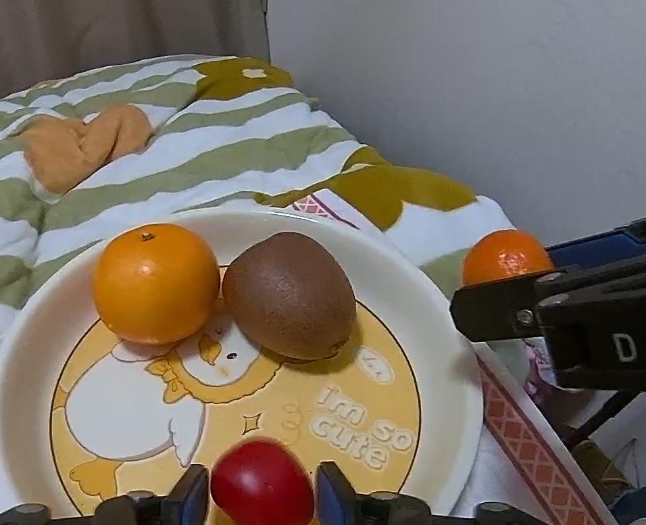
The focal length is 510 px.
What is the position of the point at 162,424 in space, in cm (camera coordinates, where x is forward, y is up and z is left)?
(19.3, -6.6, 6.6)

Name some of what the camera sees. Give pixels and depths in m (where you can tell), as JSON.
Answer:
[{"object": "small red fruit", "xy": [261, 490], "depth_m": 0.130}, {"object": "brown kiwi", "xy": [292, 304], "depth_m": 0.209}, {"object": "cream plate", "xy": [440, 324]}]

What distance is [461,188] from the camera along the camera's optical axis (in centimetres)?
50.8

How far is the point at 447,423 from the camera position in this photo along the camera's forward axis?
0.184 m

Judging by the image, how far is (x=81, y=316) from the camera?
8.70 inches

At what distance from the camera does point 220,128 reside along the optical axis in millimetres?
766

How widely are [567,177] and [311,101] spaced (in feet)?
1.427

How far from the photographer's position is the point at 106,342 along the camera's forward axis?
0.222 m

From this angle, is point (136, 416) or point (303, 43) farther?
point (303, 43)

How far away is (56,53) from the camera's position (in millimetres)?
1067

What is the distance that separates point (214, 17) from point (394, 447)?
131.5 cm

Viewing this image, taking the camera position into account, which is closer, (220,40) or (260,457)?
(260,457)

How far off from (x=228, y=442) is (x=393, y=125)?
0.826 m

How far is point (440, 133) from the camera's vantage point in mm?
825

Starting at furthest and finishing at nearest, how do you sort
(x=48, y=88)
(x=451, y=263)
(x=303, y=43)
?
(x=303, y=43) > (x=48, y=88) > (x=451, y=263)

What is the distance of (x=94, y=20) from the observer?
1.080m

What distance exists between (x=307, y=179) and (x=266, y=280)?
47.5cm

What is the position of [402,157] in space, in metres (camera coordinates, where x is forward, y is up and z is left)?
(0.937, 0.202, -0.151)
